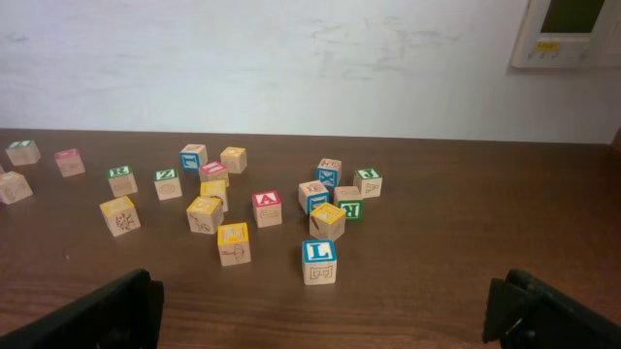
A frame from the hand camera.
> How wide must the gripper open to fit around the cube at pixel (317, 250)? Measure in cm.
I'd estimate 3.1 cm.
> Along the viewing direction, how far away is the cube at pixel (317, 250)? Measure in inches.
I'd estimate 11.9 in.
